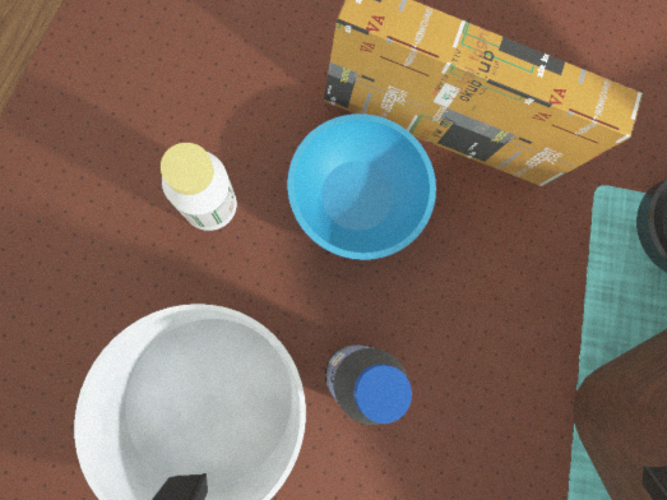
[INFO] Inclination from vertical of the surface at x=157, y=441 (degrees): 90
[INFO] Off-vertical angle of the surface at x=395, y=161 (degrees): 41
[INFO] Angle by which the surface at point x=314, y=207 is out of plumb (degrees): 43
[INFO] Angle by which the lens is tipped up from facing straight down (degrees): 9
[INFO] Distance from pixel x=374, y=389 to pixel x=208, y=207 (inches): 6.4
